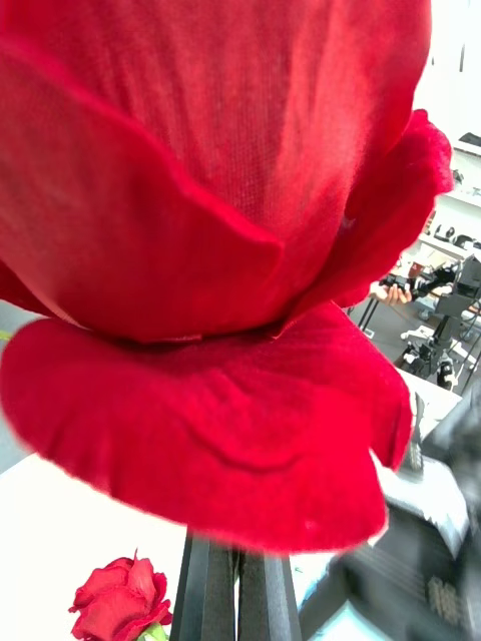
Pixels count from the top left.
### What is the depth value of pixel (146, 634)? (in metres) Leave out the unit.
0.320

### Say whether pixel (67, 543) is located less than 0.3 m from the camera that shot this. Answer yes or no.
No.

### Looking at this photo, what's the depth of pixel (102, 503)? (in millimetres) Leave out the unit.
460

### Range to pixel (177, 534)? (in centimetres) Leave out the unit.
45.4

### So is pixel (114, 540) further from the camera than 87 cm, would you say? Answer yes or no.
No.

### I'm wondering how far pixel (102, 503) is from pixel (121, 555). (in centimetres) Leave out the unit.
6.8

